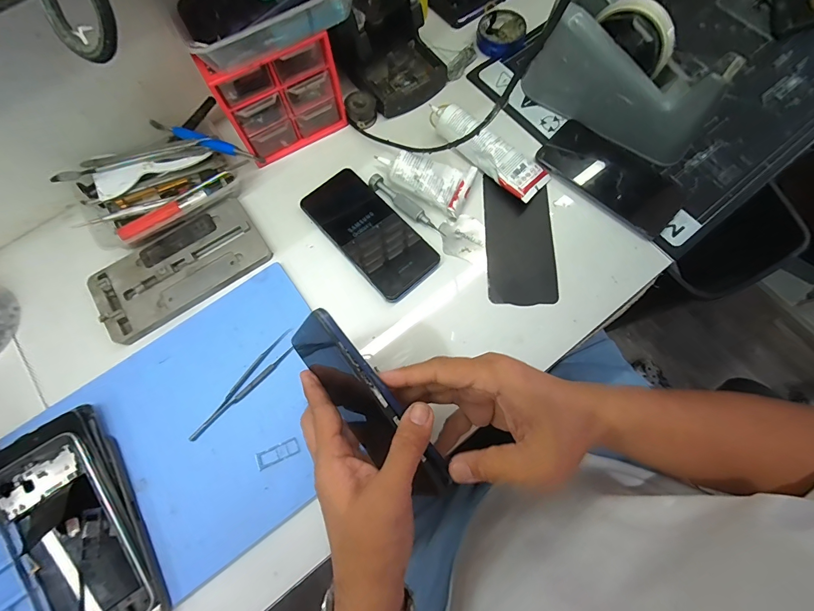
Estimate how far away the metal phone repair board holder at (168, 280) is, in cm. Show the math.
Edge pixels: (99, 318), (255, 224)
True size parallel to the image plane ≈ 19.8 cm
Apparent size = √((255 - 99)² + (318 - 224)²) = 182 px
Focal length ≈ 380 px
Distance = focal length × true size / apparent size = 380 × 19.8 / 182 = 41.3 cm
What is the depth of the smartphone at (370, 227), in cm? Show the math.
Edge pixels: (321, 185), (418, 283)
True size parallel to the image plane ≈ 15.3 cm
Apparent size = √((418 - 321)² + (283 - 185)²) = 138 px
Distance = focal length × true size / apparent size = 380 × 15.3 / 138 = 42.1 cm
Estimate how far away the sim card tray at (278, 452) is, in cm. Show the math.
Edge pixels: (256, 463), (299, 443)
True size parallel to the image plane ≈ 4.3 cm
Apparent size = √((299 - 256)² + (463 - 443)²) = 47 px
Distance = focal length × true size / apparent size = 380 × 4.3 / 47 = 34.8 cm
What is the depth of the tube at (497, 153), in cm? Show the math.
Edge pixels: (432, 108), (541, 189)
True size parallel to the image plane ≈ 15.6 cm
Apparent size = √((541 - 432)² + (189 - 108)²) = 136 px
Distance = focal length × true size / apparent size = 380 × 15.6 / 136 = 43.6 cm
